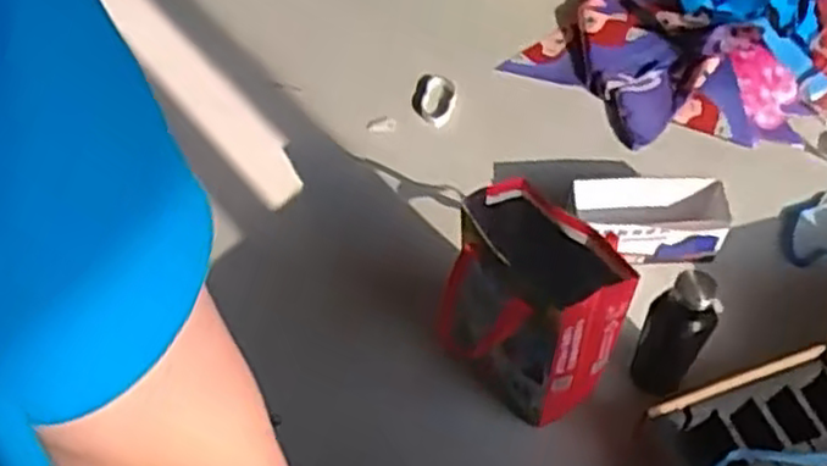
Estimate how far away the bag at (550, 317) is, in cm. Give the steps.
Endpoints: (461, 206), (614, 349)
True size: about 25.4 cm
Size in the image = sqrt((614 - 461)^2 + (349 - 206)^2) = 209 px
Focal length: about 860 px
Depth = focal length * true size / size in the image = 860 * 25.4 / 209 = 104.5 cm
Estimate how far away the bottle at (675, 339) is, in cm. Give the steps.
Endpoints: (710, 274), (637, 387)
True size: about 15.9 cm
Size in the image = sqrt((710 - 637)^2 + (387 - 274)^2) = 135 px
Depth = focal length * true size / size in the image = 860 * 15.9 / 135 = 101.3 cm
